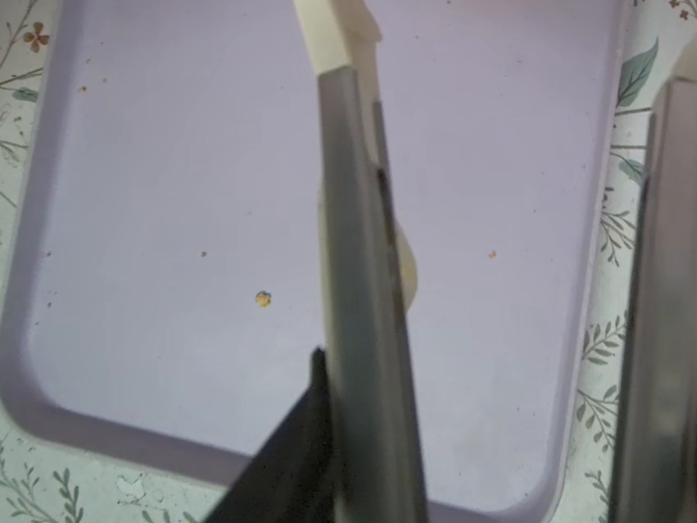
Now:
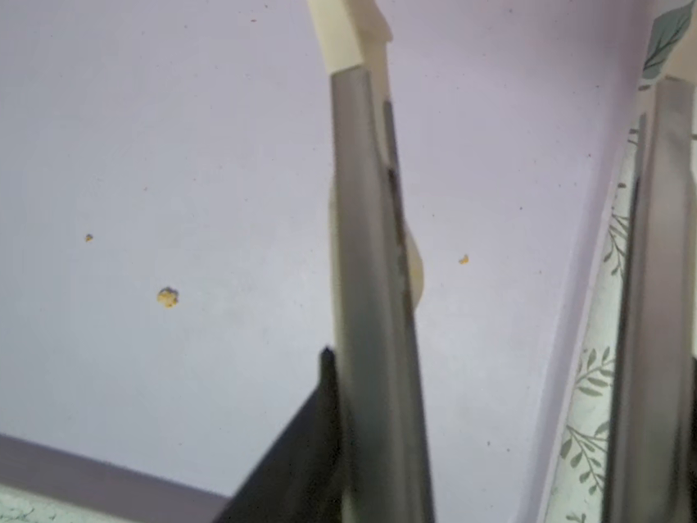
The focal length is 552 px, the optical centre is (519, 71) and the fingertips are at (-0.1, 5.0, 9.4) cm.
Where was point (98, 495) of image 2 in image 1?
[206, 471]
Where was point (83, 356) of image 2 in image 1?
[194, 353]
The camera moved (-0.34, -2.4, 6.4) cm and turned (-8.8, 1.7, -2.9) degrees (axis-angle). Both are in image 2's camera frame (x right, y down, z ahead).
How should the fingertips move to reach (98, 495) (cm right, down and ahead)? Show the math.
In image 1: (206, 471)
Lens distortion: small
Corrected for the turn = (206, 471) rotated by (8.8, -1.7, 2.9) degrees = (197, 344)
Parallax in y = 344 − 495 = -151 px
Pixels from centre = 344 − 71 = 273 px
Depth = (focal length × move down − pixels from centre × move ahead) / parallax = (552 × (-2.4) − 273 × 6.4) / (-151) = (-1324.8 − 1747.2) / (-151) = -3072 / (-151) = 20.3 cm
Right of the camera ≈ -15.6 cm
Down from the camera ≈ 14.7 cm
Offset = (right, down, depth) − fingertips = (-15.6, 14.7, 20.3) − (-0.1, 5.0, 9.4) = (-15.5, 9.7, 10.9) cm
Is that point where the fingertips would close? no
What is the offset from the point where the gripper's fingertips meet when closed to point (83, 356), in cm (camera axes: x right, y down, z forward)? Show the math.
In image 1: (194, 353)
Lens distortion: small
Corrected for the turn = (194, 353) rotated by (8.8, -1.7, 2.9) degrees = (181, 241)
Parallax in y = 241 − 356 = -115 px
Pixels from centre = 241 − 71 = 170 px
Depth = (focal length × move down − pixels from centre × move ahead) / parallax = (552 × (-2.4) − 170 × 6.4) / (-115) = (-1324.8 − 1088) / (-115) = -2412.8 / (-115) = 21.0 cm
Right of the camera ≈ -16.7 cm
Down from the camera ≈ 10.2 cm
Offset = (right, down, depth) − fingertips = (-16.7, 10.2, 21.0) − (-0.1, 5.0, 9.4) = (-16.6, 5.2, 11.6) cm
Is that point where the fingertips would close? no
